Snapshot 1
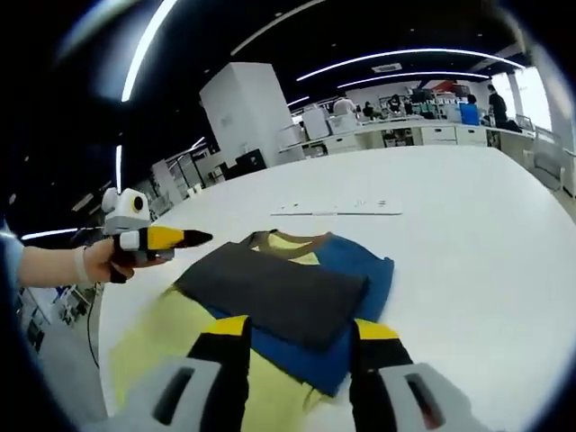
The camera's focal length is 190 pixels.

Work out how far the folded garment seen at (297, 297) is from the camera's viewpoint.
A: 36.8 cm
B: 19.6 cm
B
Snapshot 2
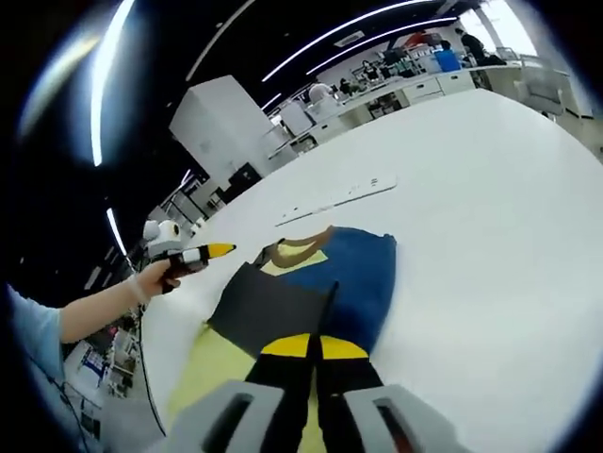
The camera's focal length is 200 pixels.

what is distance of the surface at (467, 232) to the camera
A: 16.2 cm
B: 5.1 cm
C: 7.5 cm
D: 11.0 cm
A
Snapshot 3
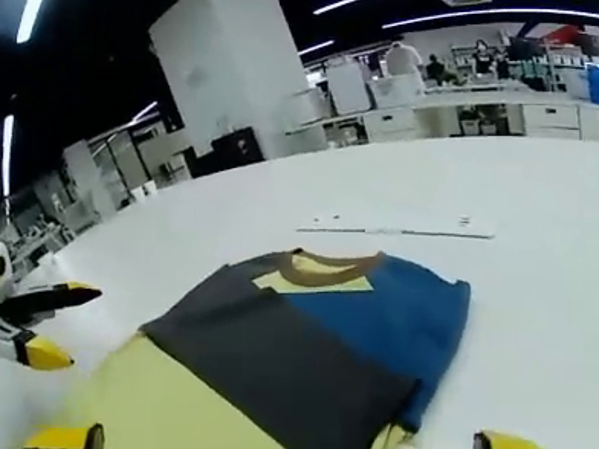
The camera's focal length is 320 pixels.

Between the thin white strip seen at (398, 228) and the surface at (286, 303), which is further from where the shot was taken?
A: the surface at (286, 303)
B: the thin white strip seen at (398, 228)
B
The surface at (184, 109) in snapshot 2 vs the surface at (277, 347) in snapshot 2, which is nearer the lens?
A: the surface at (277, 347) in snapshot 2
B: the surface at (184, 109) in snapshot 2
A
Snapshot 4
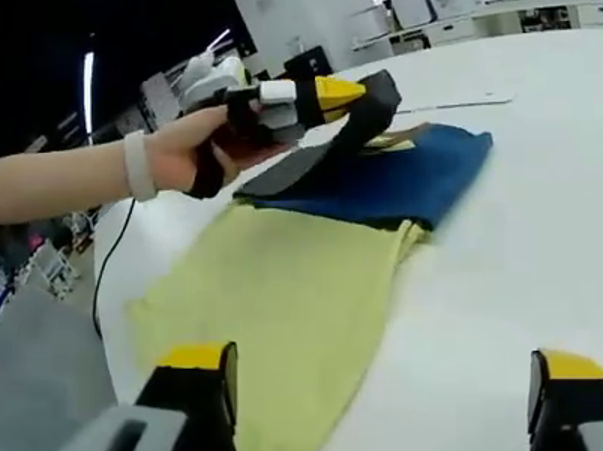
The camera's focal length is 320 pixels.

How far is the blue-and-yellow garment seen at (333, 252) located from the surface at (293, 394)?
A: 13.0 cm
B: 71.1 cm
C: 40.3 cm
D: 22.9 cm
A
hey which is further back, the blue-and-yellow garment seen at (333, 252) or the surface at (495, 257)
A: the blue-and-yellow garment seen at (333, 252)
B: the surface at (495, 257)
A
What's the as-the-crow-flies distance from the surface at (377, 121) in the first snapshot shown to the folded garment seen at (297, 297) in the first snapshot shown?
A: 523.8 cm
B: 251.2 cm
A
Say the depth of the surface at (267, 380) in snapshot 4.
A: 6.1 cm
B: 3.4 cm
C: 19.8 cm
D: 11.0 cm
C
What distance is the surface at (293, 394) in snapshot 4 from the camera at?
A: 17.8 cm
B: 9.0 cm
A
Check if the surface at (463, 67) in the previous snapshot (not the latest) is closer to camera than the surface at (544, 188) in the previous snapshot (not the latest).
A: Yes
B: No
B
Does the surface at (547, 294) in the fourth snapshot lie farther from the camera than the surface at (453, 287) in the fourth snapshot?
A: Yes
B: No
B
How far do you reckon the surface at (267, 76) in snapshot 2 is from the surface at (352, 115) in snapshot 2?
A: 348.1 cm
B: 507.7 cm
A
